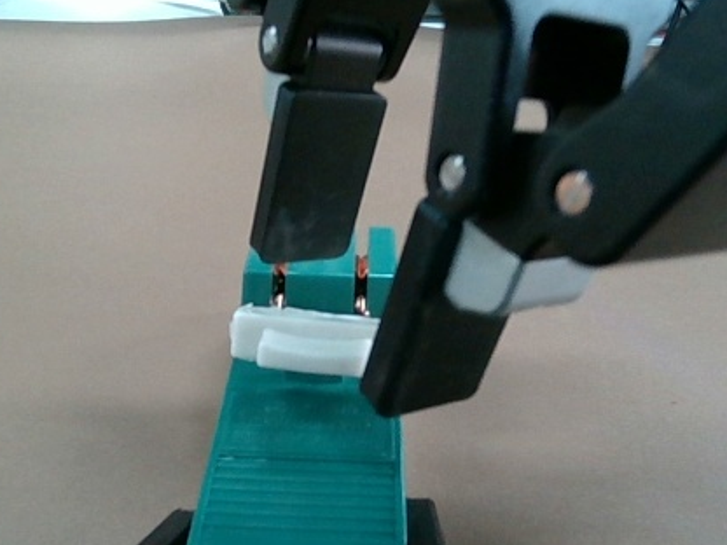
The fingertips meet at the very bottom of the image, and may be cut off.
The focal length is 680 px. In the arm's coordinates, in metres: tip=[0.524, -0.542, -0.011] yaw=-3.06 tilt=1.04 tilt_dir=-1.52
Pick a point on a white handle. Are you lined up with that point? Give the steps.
White handle: at (296, 348)
Spot straight below the gripper: (300, 537)
Gap right in the picture ≈ -0.001 m
Gap up in the picture ≈ 0.009 m
Picture right, in the arm's axes = (cos(yaw), sin(yaw)) = (cos(-3.06), sin(-3.06)) = (-0.997, -0.082)
Picture up, in the arm's axes = (-sin(yaw), cos(yaw)) = (0.082, -0.997)
Move = gap right × picture right + gap up × picture up = -0.001 × (-0.997, -0.082) + 0.009 × (0.082, -0.997) = (0.002, -0.009) m
New position = tip + move = (0.524, -0.542) + (0.002, -0.009) = (0.526, -0.551) m
Distance to move = √(0.002² + (-0.009)²) = 0.009 m
Lined up (within 0.02 m)? 0.009 < 0.02, so yes
